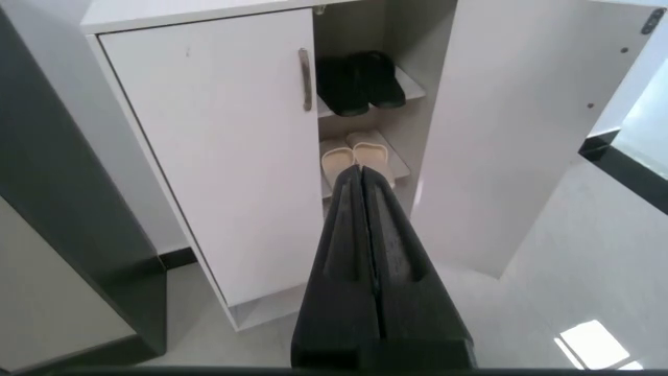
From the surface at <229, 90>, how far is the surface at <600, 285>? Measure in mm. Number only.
1300

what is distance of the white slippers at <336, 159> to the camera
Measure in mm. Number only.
936

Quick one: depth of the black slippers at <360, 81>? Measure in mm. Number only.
742

